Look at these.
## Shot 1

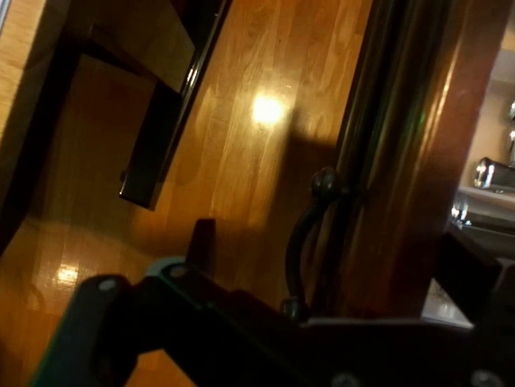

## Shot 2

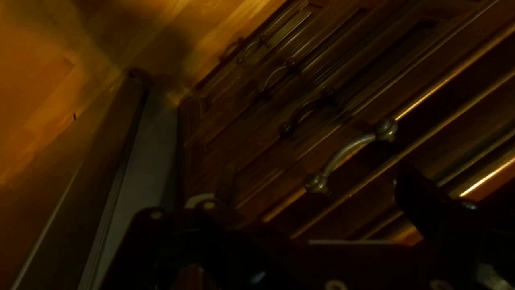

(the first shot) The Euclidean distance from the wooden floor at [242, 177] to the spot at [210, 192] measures 3.6 in.
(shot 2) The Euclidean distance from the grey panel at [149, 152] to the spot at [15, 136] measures 25.0 in.
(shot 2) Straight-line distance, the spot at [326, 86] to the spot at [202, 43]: 23.9 in.
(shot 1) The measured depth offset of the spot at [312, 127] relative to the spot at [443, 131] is 33.8 in.
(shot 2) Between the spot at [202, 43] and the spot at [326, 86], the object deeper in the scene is the spot at [202, 43].
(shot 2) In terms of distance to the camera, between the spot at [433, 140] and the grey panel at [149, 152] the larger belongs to the grey panel at [149, 152].
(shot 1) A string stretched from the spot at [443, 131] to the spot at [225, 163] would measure 34.5 in.
